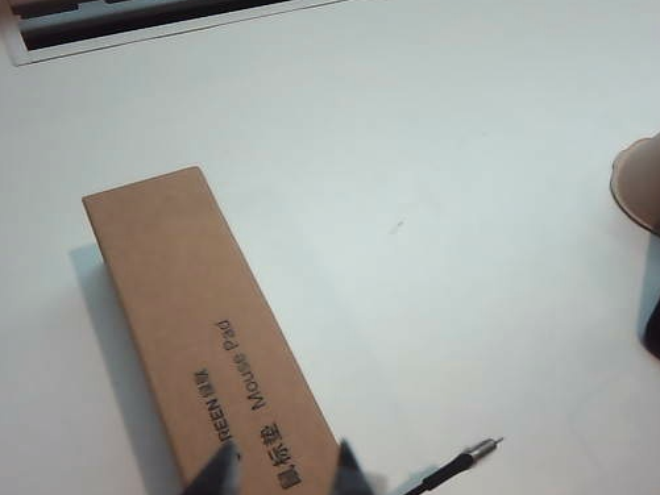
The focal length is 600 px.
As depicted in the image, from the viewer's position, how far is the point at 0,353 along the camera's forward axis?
34.6cm

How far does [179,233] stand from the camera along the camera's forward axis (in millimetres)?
325

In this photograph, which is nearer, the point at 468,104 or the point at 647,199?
the point at 647,199

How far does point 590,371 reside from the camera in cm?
38.3

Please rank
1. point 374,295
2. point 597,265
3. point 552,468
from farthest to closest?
point 597,265 → point 374,295 → point 552,468

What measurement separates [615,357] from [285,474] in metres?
0.244

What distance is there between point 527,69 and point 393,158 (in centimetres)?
18.8

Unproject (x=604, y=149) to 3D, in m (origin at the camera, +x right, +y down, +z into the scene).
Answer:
(0.234, -0.084, 0.504)

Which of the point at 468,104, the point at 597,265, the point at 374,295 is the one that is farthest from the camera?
the point at 468,104

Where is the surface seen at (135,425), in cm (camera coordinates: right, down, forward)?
(-10.5, 9.6, 33.2)

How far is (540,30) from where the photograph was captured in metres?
0.594

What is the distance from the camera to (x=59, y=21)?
515 millimetres

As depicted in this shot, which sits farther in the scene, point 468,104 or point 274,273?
point 468,104

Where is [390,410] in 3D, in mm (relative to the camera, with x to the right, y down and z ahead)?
(36, 95, 353)

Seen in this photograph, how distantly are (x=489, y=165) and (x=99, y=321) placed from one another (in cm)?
31.0

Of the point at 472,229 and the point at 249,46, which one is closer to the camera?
the point at 472,229

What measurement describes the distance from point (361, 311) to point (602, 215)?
8.46 inches

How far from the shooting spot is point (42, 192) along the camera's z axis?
41.2 centimetres

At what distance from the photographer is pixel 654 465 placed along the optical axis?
35.2 cm

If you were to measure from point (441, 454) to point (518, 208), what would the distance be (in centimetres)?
20.2

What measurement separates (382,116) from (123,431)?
308mm

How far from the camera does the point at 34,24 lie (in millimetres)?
510

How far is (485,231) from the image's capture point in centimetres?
43.8
